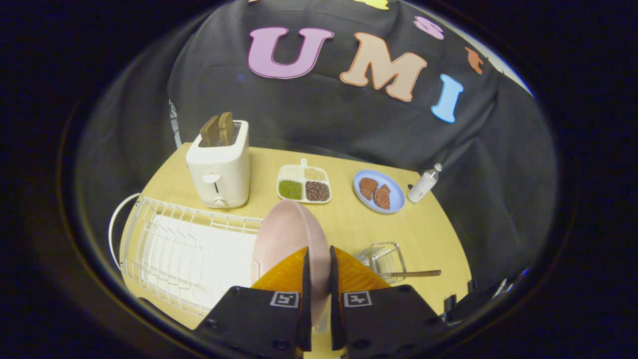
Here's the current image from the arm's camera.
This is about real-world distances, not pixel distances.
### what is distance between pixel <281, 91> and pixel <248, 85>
about 14.9 centimetres

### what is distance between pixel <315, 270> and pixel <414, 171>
about 93.0 centimetres

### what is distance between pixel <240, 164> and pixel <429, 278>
about 61.7 centimetres

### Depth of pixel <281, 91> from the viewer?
about 53.7 centimetres

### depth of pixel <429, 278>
about 32.9 centimetres

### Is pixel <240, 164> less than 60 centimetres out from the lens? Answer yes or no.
yes

